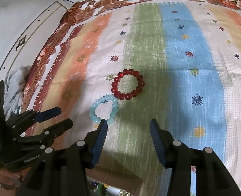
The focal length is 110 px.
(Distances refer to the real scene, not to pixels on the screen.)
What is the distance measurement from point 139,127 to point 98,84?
5.80 inches

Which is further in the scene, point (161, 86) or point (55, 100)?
point (55, 100)

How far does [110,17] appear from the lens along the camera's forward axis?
1.363ft

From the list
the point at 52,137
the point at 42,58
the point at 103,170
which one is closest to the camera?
the point at 52,137

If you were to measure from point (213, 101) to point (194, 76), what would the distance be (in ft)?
0.213

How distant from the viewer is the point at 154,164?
0.156 meters

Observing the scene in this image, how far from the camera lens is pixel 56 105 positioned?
0.304 metres

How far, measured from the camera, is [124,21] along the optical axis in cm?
35.8

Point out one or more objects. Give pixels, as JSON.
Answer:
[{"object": "mirrored box", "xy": [117, 189]}]

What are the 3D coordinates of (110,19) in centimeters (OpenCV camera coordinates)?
(-5.3, -34.7, 40.7)

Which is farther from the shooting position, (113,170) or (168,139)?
(113,170)

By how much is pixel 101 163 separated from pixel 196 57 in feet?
0.998

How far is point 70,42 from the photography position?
443mm

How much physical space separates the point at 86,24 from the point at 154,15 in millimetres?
369

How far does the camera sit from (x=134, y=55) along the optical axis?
266mm

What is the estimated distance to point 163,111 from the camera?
0.188 meters

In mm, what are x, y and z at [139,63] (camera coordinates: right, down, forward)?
(43, -81, 251)

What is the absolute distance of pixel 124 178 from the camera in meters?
0.153
